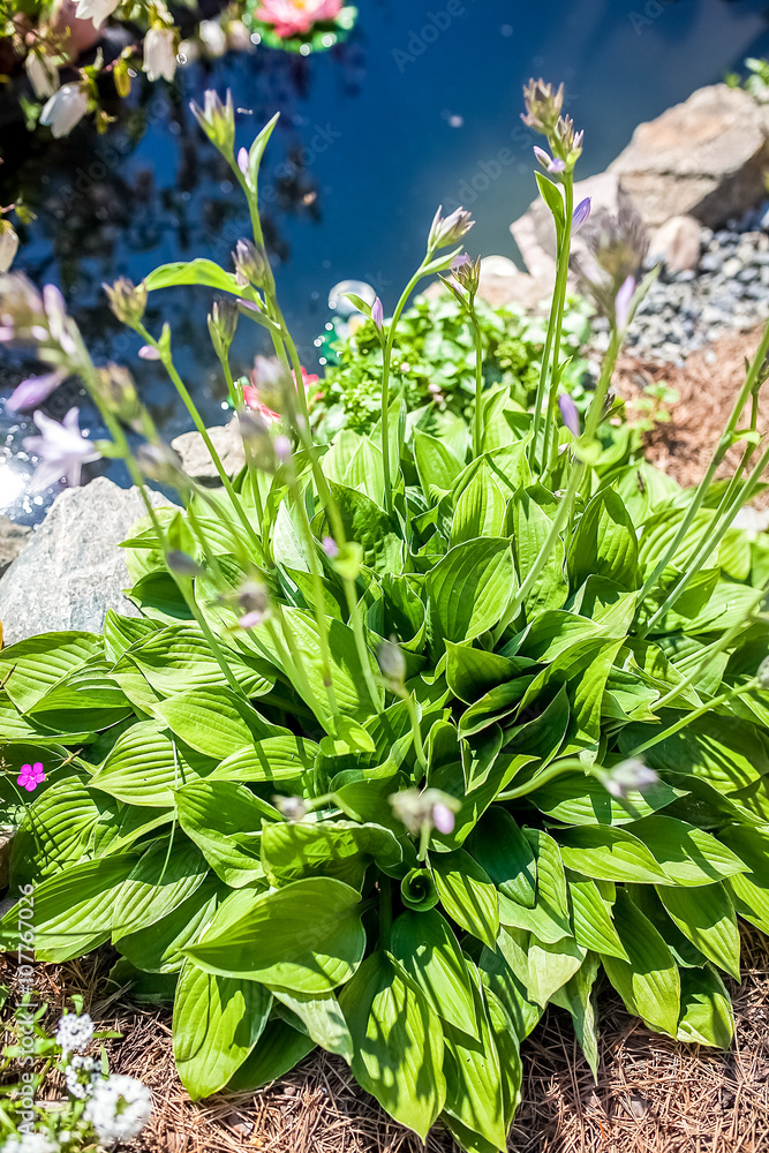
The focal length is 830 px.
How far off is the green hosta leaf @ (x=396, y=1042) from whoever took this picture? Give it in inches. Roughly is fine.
25

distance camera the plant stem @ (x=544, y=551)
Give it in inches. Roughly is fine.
24

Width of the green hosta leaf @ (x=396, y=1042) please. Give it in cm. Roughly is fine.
7

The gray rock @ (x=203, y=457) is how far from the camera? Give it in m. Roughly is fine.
1.29

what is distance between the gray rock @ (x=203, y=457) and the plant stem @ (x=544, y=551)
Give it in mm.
813

